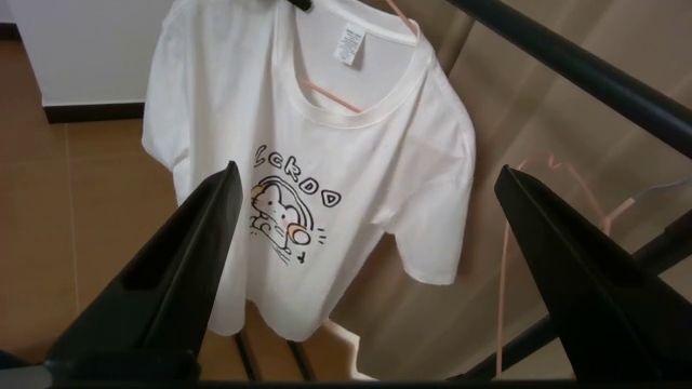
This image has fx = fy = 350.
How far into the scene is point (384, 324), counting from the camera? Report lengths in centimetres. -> Approximately 101.6 centimetres
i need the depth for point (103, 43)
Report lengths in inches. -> Approximately 50.8 inches
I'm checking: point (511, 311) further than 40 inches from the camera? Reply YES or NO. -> NO
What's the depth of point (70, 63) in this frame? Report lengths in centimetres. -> Approximately 128.9 centimetres
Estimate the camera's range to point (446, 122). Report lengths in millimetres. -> Approximately 481 millimetres
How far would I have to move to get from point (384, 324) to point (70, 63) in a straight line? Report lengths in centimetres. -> Approximately 147.0 centimetres
